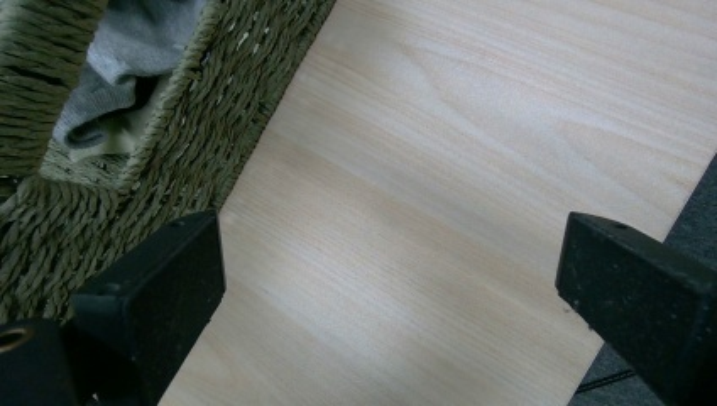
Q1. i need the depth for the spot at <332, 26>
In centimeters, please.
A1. 19.8 cm

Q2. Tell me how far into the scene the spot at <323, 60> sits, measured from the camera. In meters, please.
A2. 0.197 m

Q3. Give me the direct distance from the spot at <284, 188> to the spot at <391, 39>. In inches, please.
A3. 3.8 in

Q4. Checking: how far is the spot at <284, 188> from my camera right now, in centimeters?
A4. 19.7 cm

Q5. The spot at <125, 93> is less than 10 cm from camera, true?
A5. No

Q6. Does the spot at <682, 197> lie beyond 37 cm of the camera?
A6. No

